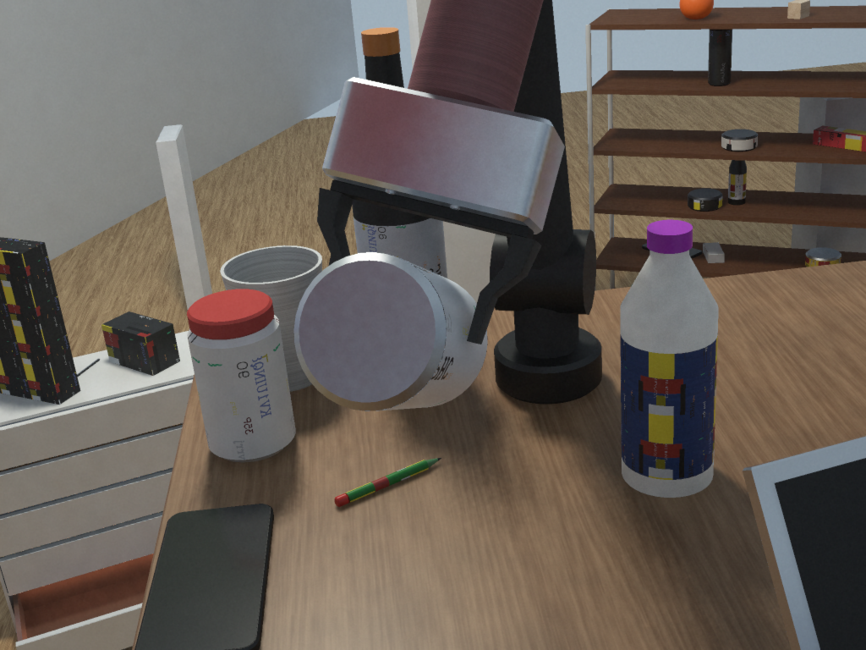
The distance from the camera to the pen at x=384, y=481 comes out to 824 mm.
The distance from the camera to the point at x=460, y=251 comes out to 2136 mm.
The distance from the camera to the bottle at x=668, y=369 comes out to 745 mm.
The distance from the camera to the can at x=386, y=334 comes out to 508 mm.
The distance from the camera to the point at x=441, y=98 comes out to 537 mm.
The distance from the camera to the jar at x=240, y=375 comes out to 839 mm.
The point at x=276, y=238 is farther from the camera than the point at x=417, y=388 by 3270 mm.
